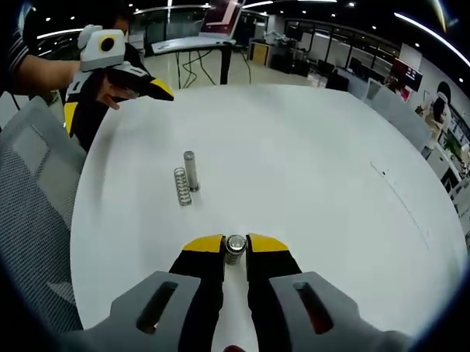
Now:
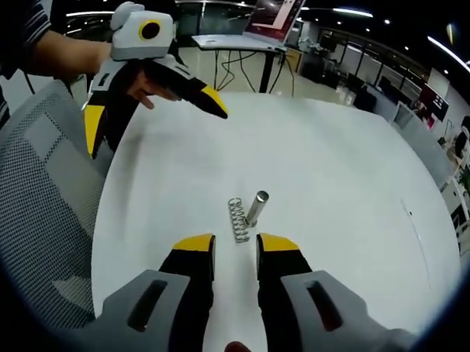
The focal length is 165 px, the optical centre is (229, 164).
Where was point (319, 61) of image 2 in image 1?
[286, 52]
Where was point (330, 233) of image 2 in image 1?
[278, 192]
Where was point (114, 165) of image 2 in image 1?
[88, 161]
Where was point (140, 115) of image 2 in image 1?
[110, 118]
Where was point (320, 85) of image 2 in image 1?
[291, 75]
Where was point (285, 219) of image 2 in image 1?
[229, 181]
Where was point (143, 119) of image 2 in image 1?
[113, 121]
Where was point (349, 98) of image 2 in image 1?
[321, 84]
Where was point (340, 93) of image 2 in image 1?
[312, 80]
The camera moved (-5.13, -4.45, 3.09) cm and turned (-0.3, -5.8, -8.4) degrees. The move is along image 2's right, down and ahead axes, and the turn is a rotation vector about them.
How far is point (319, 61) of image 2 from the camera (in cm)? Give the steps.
Same point in image 1: (286, 52)
Lens distortion: too large to triangulate
Depth by eye ~ 358.0 cm
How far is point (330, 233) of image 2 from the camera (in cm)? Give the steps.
Same point in image 1: (278, 192)
Lens distortion: too large to triangulate
Depth by eye ~ 17.3 cm
